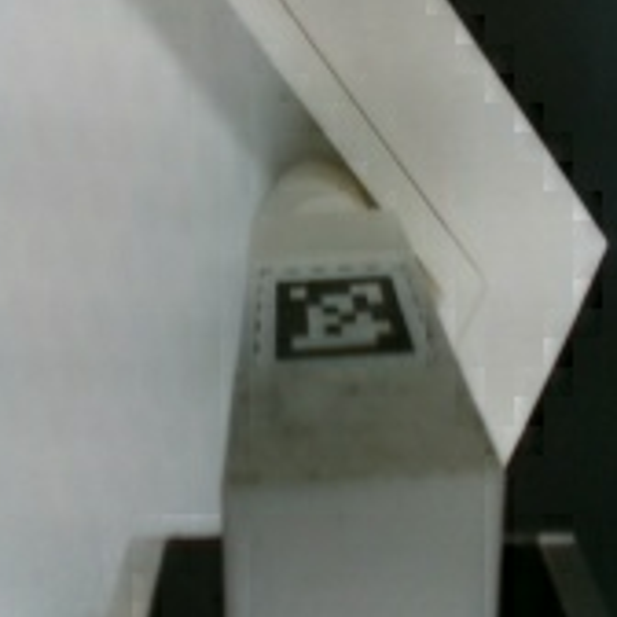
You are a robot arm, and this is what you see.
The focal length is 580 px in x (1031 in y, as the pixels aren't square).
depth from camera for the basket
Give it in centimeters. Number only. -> not in frame
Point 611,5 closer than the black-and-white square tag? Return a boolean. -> false
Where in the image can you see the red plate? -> not visible
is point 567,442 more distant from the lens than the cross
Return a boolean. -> not in view
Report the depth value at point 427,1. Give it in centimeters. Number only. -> 11.8
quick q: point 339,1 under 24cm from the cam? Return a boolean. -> true
